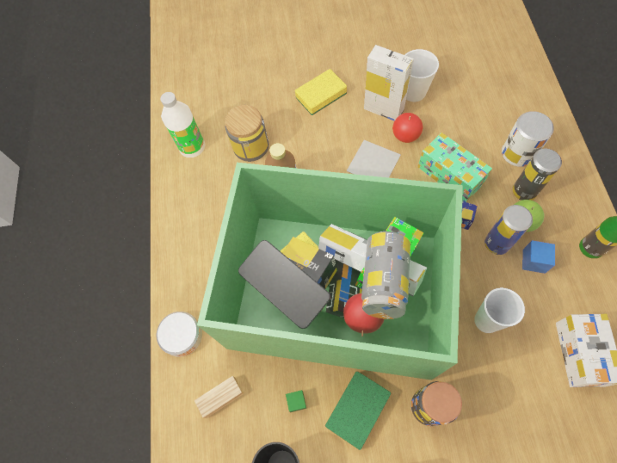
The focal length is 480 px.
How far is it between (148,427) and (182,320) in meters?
0.900

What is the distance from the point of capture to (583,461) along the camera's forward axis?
33.49 inches

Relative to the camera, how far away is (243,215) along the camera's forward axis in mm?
926

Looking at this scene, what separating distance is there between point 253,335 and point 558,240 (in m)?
0.673

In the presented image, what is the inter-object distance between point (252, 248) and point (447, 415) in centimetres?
50.3

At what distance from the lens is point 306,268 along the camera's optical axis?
0.850 metres

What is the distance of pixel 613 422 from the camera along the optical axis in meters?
0.872

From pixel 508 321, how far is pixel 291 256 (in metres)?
0.420

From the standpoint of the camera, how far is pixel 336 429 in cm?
86.7

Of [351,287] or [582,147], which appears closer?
[351,287]

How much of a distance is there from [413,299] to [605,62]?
182.5 cm

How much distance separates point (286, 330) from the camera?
3.178ft

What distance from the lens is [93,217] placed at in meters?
1.983

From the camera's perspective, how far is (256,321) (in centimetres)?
97.9

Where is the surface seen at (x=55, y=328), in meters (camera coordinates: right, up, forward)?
(-0.947, -0.363, 1.806)

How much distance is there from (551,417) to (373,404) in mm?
321

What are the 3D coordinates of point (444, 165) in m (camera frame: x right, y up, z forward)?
(0.287, 0.139, 1.020)

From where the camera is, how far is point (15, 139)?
2163mm

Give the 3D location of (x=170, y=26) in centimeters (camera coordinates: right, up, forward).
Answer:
(-37.9, 56.4, 132.0)
